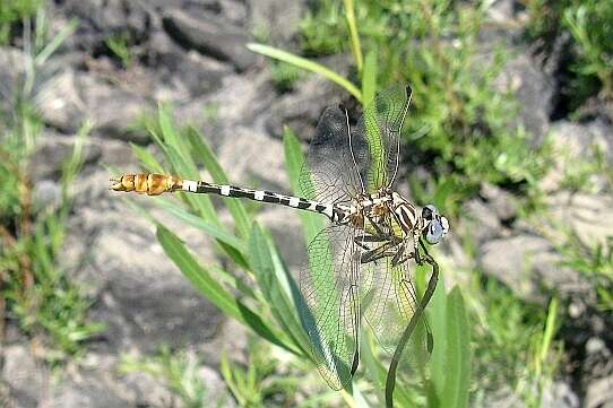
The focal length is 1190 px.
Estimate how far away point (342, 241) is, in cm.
17.7
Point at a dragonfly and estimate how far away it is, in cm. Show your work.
Location: (348, 237)
Endpoints: (324, 111), (391, 405)
Span in the image = √((391 − 324)² + (405 − 111)²) = 302 px
Real span ≈ 4.4 cm
Distance from the camera = focal length × real span ÷ span in the image = 1190 × 4.4 ÷ 302 = 17.3 cm
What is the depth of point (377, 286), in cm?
17.4
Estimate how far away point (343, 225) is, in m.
0.18
